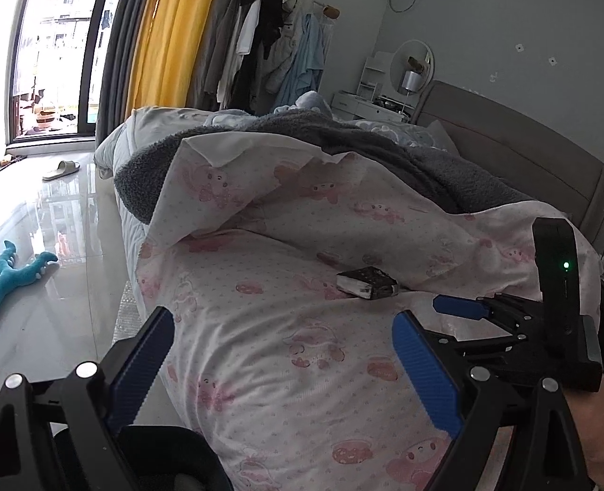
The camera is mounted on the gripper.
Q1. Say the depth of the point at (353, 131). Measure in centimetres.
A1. 44.7

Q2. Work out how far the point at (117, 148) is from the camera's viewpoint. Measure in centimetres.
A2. 84.9

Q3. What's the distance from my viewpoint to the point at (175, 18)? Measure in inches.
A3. 48.3

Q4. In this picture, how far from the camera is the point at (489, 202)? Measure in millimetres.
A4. 425

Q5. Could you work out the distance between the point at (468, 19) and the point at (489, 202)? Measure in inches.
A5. 92.2

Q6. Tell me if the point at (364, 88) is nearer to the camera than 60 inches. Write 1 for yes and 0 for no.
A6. 0

